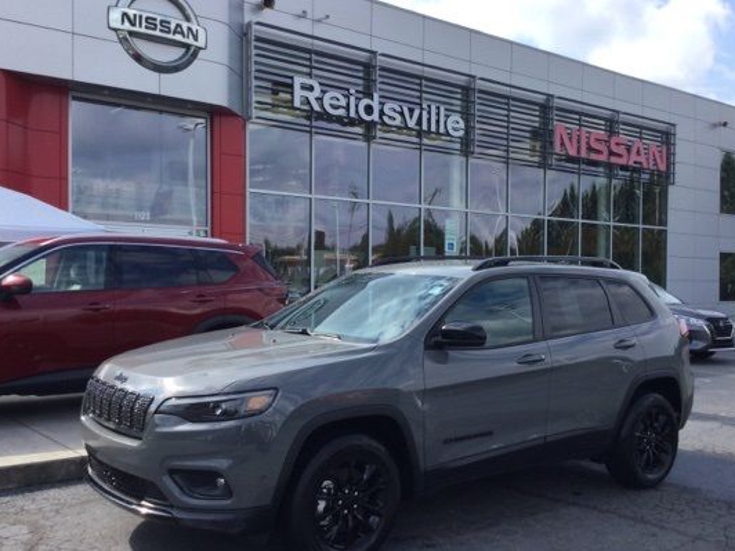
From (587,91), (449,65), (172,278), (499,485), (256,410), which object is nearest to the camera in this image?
(256,410)

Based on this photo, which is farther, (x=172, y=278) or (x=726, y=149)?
(x=726, y=149)

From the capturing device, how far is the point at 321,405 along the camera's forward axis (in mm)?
4035

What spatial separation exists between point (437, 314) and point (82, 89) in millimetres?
11420

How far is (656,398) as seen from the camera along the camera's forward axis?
5888mm

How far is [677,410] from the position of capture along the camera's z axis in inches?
244

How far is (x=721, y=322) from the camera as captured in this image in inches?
570

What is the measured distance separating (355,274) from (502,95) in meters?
15.7

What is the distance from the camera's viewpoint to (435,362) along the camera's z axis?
455cm

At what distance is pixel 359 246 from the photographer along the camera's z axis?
1776 cm

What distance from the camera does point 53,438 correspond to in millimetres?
6675

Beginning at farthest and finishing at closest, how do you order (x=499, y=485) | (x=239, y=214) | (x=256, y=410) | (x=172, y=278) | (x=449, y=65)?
(x=449, y=65), (x=239, y=214), (x=172, y=278), (x=499, y=485), (x=256, y=410)

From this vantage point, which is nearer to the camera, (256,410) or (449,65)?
(256,410)

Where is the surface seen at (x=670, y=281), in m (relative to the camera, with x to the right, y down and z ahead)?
(10.30, 0.19, 25.77)

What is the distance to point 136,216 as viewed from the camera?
1479 centimetres

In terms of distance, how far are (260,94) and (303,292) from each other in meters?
4.26

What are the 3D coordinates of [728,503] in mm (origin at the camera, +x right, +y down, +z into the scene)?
(2656, 1676, 5541)

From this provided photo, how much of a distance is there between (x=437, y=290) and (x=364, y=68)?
13.6m

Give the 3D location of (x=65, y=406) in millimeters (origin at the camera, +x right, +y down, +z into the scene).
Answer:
(-3224, 1404, 8285)

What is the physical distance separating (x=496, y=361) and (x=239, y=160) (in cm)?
1175

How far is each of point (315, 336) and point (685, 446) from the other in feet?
14.5

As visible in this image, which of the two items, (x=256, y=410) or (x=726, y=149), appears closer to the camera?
(x=256, y=410)

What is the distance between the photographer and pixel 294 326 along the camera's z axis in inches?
209
